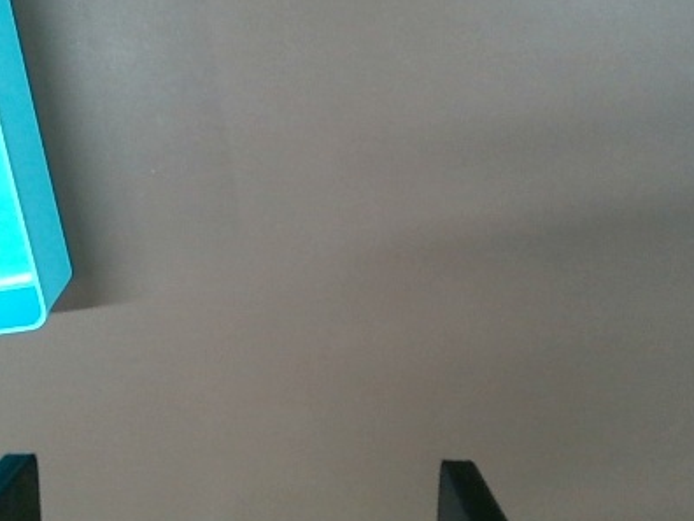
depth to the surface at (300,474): 68 cm
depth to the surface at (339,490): 69 cm
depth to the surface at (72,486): 66 cm
